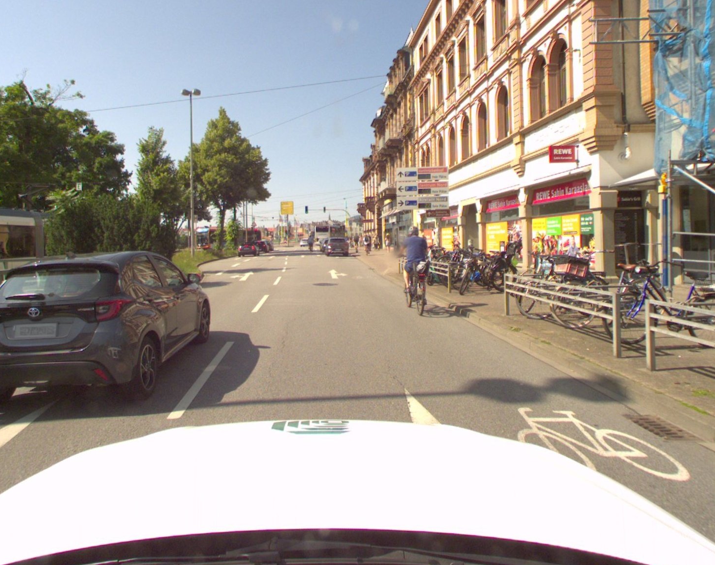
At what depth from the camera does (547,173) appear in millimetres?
16620

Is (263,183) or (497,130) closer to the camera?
(497,130)

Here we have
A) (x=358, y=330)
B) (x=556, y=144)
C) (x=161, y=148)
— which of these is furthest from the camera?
(x=161, y=148)

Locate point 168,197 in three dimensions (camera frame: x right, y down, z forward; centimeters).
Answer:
(-937, -409, 2222)

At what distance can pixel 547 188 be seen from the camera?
1718 centimetres

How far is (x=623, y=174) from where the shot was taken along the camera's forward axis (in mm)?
13845

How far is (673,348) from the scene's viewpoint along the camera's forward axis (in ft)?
20.8

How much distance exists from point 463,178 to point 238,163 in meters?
23.1

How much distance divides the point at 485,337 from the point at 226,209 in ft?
130

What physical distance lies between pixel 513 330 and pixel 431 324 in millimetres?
1383

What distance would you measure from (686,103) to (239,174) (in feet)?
127

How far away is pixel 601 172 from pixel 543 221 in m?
3.94

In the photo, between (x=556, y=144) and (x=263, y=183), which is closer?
(x=556, y=144)

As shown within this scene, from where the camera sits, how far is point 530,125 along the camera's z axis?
56.6 ft

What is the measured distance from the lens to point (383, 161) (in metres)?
51.2

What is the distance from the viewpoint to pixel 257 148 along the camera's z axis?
43118 mm

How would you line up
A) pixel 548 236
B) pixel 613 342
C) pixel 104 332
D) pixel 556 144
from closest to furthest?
pixel 104 332 → pixel 613 342 → pixel 556 144 → pixel 548 236

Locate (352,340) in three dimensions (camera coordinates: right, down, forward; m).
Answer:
(-0.12, 0.83, 7.15)

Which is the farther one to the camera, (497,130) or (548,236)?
(497,130)

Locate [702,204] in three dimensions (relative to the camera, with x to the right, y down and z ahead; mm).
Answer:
(9021, -2087, 13612)

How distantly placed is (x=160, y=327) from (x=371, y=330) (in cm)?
363

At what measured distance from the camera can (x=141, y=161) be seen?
21.3 m

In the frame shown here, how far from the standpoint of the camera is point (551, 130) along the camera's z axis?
16.2 m
